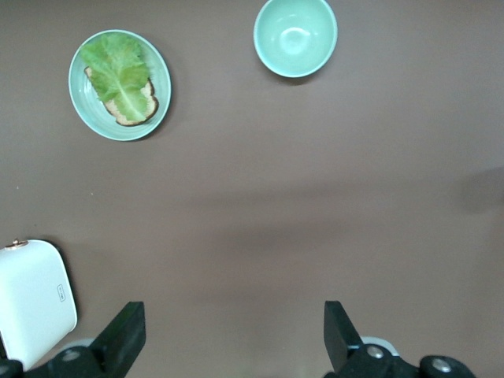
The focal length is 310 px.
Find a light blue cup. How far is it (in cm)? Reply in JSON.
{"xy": [294, 31], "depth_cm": 53.3}
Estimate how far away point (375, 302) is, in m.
0.642
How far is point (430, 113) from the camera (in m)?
0.554
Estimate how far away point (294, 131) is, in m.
0.582
